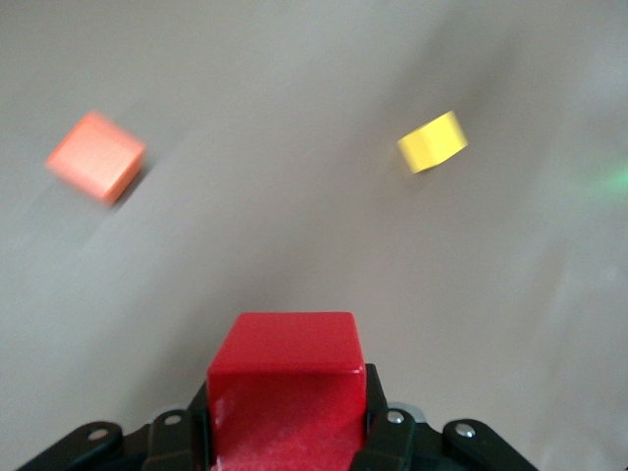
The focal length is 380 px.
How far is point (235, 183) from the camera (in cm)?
40.5
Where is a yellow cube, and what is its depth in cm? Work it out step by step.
Pixel: (430, 144)
Edge pixels: (406, 158), (460, 129)
Size in pixels = √((460 - 406)² + (158 - 129)²) = 61 px
Real size ≈ 7.6 cm
Distance = focal length · real size / size in pixels = 380 · 7.6 / 61 = 47.3 cm
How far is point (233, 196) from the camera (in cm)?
40.3
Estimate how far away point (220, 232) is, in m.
0.394
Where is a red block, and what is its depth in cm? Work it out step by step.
Pixel: (287, 373)
Edge pixels: (208, 391), (365, 391)
Size in pixels = 365 - 208 = 157 px
Real size ≈ 4.8 cm
Distance = focal length · real size / size in pixels = 380 · 4.8 / 157 = 11.6 cm
